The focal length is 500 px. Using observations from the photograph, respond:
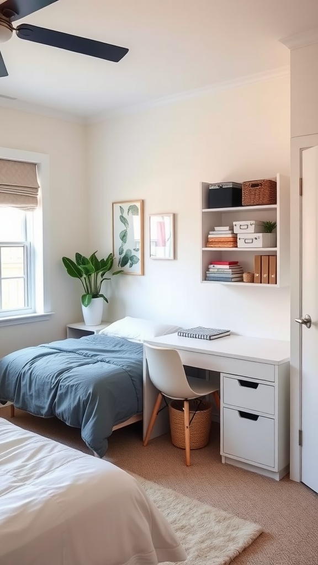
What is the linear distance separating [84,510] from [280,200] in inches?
92.7

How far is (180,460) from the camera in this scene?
10.9ft

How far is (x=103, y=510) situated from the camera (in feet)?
5.49

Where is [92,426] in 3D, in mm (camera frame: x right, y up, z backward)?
(-418, -904, -3125)

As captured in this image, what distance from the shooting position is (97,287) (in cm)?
500

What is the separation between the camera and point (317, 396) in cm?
284

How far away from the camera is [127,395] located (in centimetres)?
342

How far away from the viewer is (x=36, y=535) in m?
1.48

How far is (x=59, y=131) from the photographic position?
482 centimetres

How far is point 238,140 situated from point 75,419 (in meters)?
2.39

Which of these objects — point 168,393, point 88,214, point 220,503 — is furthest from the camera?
point 88,214

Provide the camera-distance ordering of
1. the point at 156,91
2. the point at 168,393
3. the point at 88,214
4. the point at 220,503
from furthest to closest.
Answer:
the point at 88,214, the point at 156,91, the point at 168,393, the point at 220,503

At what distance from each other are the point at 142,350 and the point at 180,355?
20.0 inches

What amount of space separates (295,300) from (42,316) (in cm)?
261

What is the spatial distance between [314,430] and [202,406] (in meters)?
0.97

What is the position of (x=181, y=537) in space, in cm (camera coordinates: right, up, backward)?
(11, -124, -242)

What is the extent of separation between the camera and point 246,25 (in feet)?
9.36

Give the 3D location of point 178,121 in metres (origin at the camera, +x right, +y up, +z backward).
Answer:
(0.16, 1.38, -4.25)

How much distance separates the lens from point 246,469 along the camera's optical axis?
3176 mm

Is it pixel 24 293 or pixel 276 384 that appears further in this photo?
pixel 24 293

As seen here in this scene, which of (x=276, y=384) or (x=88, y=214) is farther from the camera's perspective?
(x=88, y=214)

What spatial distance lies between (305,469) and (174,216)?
90.1 inches

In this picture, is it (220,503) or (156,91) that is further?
(156,91)
